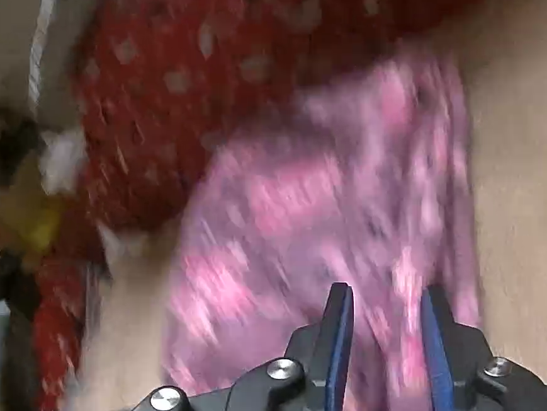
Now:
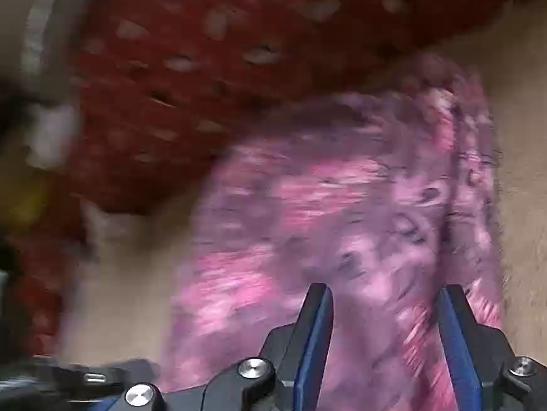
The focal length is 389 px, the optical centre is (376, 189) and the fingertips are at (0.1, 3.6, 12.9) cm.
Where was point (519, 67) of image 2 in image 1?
[495, 52]
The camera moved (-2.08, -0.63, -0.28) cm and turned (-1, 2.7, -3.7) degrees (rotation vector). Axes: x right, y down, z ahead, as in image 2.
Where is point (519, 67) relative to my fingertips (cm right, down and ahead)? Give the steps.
Match in image 1: (495, 52)
Lens distortion: noticeable, but triangulation still works here
With the camera's turn undone = (495, 52) rotated by (1, -2.7, 3.7) degrees = (485, 54)
Disparity in x = 485 - 519 = -34 px
Pixels from centre = 485 - 376 = 109 px
Depth = (focal length · move right - pixels from centre · move ahead) / disparity = (389 · (-2.08) - 109 · (-0.28)) / (-34) = (-809.12 - (-30.52)) / (-34) = -778.6 / (-34) = 22.9 cm
Right of the camera ≈ 9.2 cm
Down from the camera ≈ -7.8 cm
From the fingertips = (right, down, depth) - fingertips = (9.2, -7.8, 22.9) - (0.1, 3.6, 12.9) = (9.1, -11.4, 10.0) cm
If I closed now, would that point be between the fingertips? no
